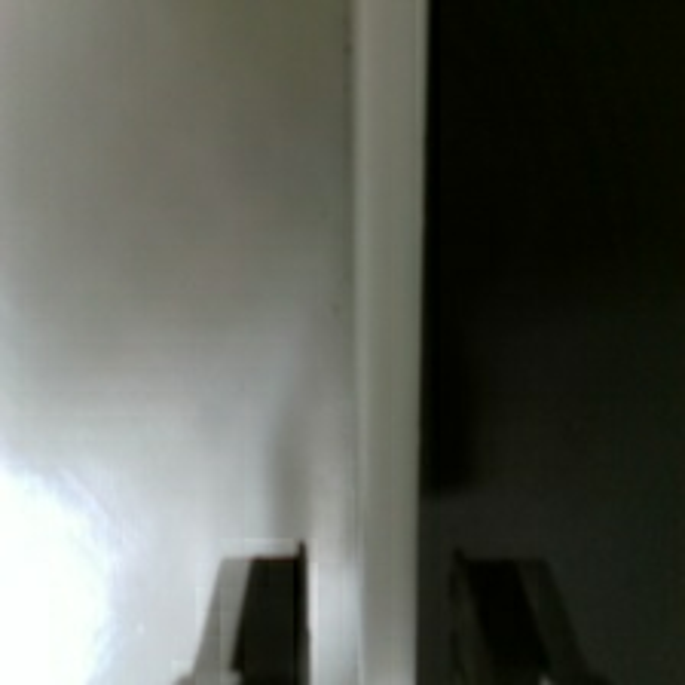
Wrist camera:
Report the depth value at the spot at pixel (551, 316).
9.9 centimetres

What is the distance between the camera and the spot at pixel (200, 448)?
10.1 centimetres

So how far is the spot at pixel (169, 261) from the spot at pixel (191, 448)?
2.3 centimetres

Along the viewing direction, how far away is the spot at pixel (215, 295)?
9.5 centimetres

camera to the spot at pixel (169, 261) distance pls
9.3 centimetres

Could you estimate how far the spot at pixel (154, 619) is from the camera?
10.8 centimetres

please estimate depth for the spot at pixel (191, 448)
10.1 centimetres

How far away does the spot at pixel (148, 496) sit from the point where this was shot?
10.2 centimetres

